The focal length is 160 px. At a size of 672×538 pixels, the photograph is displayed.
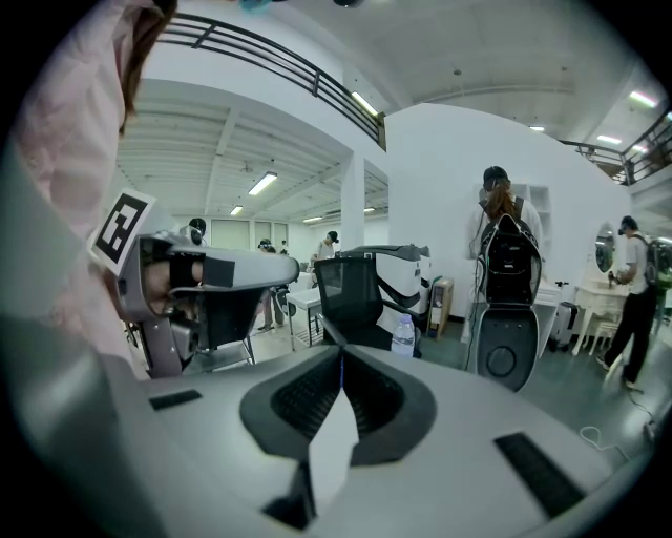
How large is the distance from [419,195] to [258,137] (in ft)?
7.908

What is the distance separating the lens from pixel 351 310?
1046 millimetres

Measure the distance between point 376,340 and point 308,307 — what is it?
808 mm

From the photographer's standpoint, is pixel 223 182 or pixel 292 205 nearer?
pixel 223 182

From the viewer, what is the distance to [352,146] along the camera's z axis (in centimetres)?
176.1

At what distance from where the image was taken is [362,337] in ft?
3.304

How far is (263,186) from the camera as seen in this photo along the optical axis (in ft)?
8.498

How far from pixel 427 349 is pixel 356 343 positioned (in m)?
0.996

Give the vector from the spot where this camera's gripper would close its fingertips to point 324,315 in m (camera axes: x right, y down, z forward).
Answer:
(-0.101, 0.245, 0.829)

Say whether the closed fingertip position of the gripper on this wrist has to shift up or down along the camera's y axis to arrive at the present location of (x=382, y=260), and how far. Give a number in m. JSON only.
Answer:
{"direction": "up", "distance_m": 0.106}

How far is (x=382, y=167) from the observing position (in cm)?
230.9

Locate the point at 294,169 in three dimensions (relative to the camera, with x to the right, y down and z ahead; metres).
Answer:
(-0.915, -1.845, 2.653)

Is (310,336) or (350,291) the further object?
(310,336)

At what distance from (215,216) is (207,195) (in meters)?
2.126

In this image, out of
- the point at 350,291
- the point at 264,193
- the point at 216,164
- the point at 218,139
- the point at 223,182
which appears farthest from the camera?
the point at 264,193

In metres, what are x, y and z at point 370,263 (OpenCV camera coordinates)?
(0.215, -0.029, 1.227)

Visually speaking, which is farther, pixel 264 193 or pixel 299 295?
pixel 264 193

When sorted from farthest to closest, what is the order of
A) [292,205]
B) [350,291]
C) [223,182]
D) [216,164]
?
[292,205]
[223,182]
[216,164]
[350,291]

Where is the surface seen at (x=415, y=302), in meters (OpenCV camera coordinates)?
(0.621, 0.302, 1.267)

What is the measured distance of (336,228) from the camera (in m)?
5.261

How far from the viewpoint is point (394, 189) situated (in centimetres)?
241.2

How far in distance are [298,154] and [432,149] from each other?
2085 mm

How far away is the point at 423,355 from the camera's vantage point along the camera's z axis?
1331mm

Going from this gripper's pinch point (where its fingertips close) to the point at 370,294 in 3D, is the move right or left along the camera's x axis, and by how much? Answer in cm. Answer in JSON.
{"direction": "right", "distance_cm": 20.6}

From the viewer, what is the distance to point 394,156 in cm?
231.5

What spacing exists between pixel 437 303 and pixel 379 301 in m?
0.874

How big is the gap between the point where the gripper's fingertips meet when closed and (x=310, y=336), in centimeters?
168.5
